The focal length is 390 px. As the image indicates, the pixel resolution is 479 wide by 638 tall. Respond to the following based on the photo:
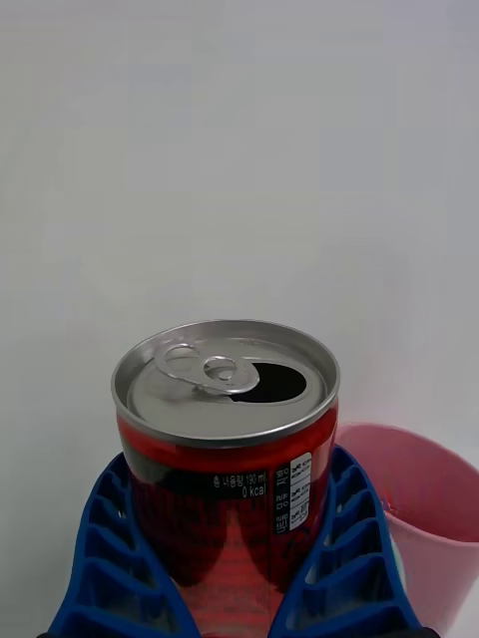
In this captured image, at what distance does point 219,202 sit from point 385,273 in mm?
189

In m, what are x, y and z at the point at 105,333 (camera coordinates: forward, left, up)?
(0.237, 0.080, -0.007)

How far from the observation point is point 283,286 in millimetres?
302

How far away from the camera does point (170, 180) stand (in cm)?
23.9

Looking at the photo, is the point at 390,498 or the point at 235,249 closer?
the point at 235,249

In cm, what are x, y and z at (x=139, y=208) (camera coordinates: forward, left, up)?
(23.2, 5.9, 6.7)

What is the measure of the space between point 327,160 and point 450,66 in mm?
162

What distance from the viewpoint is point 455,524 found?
38.4cm

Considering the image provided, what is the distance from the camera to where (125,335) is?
0.245 m

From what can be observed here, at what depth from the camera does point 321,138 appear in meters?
0.282

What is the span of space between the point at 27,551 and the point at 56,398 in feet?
0.383

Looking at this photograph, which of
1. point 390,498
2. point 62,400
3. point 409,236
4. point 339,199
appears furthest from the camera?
point 390,498

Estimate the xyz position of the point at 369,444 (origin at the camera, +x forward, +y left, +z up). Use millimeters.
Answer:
(433, -146, -136)

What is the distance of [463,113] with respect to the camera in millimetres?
354

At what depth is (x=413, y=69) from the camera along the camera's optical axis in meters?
0.314

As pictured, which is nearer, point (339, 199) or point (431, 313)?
point (339, 199)

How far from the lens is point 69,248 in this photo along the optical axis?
0.214m

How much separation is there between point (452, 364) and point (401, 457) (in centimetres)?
14.9

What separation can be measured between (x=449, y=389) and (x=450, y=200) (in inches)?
10.43

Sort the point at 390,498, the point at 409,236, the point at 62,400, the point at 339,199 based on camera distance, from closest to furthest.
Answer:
the point at 62,400
the point at 339,199
the point at 409,236
the point at 390,498

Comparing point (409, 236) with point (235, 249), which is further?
point (409, 236)

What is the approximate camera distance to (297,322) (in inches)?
12.76

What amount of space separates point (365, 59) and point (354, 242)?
13.6 cm
